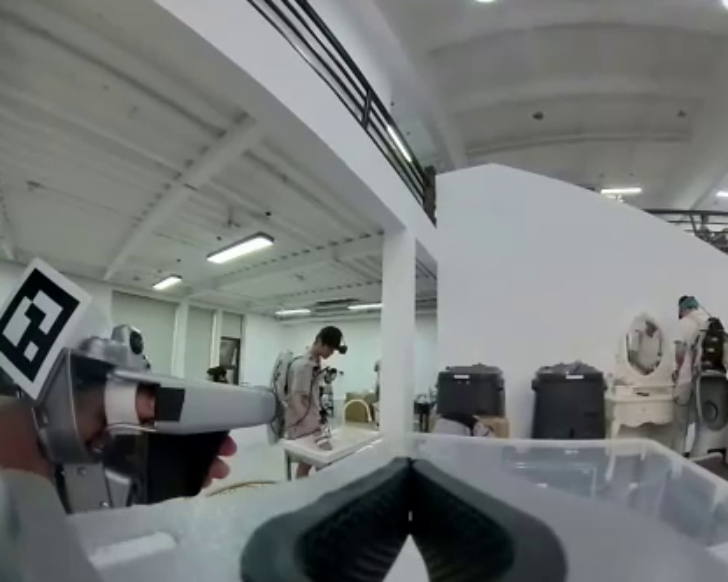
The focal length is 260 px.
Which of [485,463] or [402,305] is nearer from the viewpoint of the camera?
[485,463]

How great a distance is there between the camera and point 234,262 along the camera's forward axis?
4.12 m

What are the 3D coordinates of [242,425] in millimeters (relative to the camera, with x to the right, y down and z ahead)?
(-75, 77, 142)

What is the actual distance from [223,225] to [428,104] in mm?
3542

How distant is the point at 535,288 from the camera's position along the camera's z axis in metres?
2.47

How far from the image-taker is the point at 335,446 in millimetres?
1723

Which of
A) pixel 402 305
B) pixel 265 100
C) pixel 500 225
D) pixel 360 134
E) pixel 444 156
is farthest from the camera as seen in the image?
pixel 444 156

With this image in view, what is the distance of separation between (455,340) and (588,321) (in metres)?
1.45

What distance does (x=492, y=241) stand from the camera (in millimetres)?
2869

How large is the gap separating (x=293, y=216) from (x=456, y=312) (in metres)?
2.09

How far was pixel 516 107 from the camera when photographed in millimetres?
4397

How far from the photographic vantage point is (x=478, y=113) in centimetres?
477.9

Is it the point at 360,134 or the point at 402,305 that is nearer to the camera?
the point at 360,134

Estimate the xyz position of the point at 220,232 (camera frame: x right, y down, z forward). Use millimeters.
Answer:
(-1780, -750, 3179)

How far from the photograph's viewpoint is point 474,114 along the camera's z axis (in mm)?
4855

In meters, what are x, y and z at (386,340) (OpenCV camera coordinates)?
(0.194, 0.433, 2.264)

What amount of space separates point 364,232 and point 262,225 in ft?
3.86

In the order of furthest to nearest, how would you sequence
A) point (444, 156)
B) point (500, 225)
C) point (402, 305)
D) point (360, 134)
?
1. point (444, 156)
2. point (500, 225)
3. point (402, 305)
4. point (360, 134)

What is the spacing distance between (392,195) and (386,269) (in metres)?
0.66

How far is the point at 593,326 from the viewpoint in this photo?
2.05 m

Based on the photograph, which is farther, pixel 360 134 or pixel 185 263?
pixel 185 263

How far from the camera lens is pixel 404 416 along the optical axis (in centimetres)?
201.4

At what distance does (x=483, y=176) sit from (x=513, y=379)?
2.60 metres
